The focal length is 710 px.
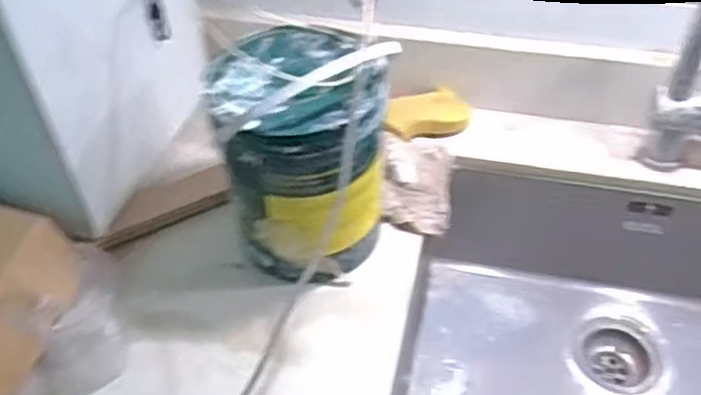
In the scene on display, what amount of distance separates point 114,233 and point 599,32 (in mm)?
615

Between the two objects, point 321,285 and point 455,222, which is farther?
point 455,222

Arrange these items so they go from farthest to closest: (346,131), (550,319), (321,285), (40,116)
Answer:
(550,319) > (321,285) > (40,116) > (346,131)

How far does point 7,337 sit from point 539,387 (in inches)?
25.67

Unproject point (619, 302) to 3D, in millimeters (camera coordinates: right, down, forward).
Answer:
(391, 153, 1034)

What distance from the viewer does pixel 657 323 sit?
39.51 inches

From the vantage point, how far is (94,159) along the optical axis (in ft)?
2.510

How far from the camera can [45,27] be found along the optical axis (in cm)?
65.8

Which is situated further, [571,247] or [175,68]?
[571,247]

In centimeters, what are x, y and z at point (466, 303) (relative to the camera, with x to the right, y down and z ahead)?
(16.5, 15.0, 101.0)

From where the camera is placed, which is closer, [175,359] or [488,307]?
[175,359]

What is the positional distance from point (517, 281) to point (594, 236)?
133mm

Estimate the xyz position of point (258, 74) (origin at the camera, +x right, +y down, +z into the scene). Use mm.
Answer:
(-87, -117, 675)

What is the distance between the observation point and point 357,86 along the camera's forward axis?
0.626 m

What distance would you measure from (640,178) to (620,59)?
0.499 feet

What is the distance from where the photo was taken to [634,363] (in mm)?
963

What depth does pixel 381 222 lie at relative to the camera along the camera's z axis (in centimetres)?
81.9

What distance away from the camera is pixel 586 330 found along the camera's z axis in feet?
3.207

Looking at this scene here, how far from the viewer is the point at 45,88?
674 mm

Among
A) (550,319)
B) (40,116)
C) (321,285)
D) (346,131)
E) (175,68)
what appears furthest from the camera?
(550,319)

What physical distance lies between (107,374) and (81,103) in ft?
0.904

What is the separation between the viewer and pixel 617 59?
890 millimetres

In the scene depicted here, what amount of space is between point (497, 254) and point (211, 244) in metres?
0.469
